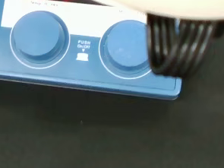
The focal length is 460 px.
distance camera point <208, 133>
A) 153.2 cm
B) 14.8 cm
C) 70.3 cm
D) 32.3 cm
D) 32.3 cm
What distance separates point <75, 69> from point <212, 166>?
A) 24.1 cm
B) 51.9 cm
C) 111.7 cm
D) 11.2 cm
D) 11.2 cm
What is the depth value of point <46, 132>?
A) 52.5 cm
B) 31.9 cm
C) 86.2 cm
B) 31.9 cm
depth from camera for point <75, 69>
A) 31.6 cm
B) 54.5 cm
A) 31.6 cm
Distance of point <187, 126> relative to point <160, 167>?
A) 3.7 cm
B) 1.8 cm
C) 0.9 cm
A) 3.7 cm
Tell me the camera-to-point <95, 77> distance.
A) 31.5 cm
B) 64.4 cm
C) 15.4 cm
A) 31.5 cm
